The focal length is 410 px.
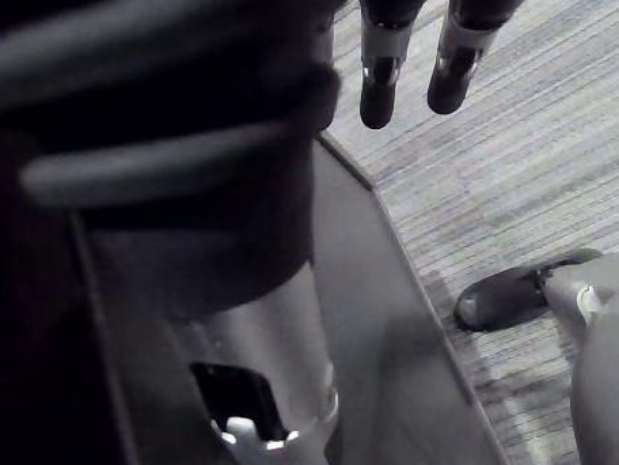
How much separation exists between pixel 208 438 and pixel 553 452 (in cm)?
58.9

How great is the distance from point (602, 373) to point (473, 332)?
41.9 cm

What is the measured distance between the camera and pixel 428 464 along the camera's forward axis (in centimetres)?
21.0

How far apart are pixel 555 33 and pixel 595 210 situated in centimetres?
26.3

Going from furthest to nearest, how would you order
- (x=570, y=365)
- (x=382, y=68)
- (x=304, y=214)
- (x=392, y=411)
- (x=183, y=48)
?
(x=570, y=365) > (x=392, y=411) > (x=382, y=68) > (x=304, y=214) > (x=183, y=48)

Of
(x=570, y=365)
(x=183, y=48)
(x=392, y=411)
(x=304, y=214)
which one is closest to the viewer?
(x=183, y=48)

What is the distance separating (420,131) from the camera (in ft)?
2.105

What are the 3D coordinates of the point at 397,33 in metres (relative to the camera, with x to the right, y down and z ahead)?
(0.027, -0.061, 0.126)

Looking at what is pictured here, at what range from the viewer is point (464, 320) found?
0.557 m

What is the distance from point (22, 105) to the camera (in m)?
0.047

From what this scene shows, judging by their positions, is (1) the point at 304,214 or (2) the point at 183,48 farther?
(1) the point at 304,214

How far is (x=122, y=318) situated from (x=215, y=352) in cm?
2.3

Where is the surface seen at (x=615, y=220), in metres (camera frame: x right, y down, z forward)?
(0.392, -0.015, 0.523)

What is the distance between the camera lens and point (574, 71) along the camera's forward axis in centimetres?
56.6

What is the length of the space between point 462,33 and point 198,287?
106mm

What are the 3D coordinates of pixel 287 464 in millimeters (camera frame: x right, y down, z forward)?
(-5, 53, 94)

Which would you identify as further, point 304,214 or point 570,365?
point 570,365

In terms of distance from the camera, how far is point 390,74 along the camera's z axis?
6.03 inches

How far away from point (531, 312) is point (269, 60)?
0.569 metres

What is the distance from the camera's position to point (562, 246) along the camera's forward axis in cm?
54.3

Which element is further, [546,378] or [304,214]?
[546,378]

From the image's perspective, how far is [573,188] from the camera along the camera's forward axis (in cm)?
54.7

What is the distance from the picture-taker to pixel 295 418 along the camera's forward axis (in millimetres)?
90
